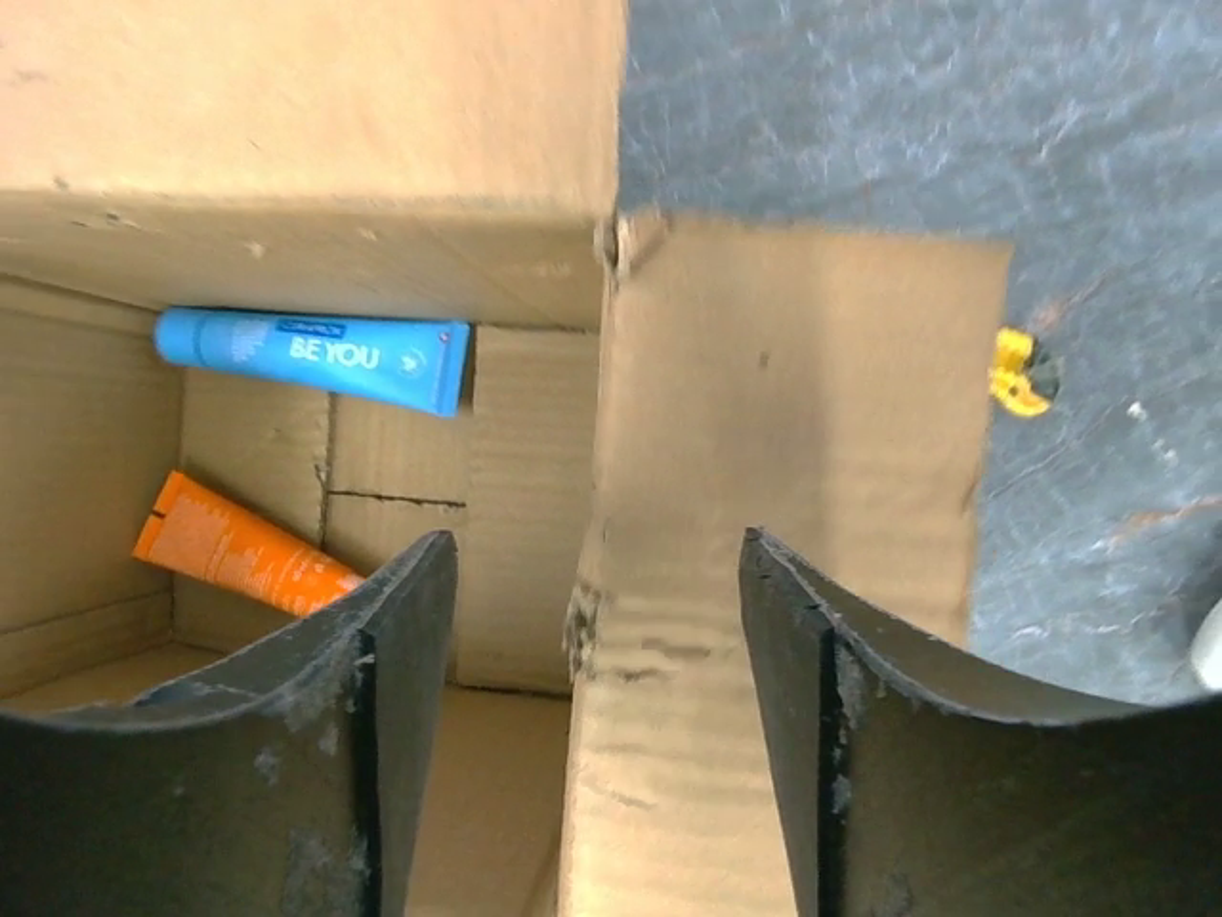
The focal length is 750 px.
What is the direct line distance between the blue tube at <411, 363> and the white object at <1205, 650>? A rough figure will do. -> 360 millimeters
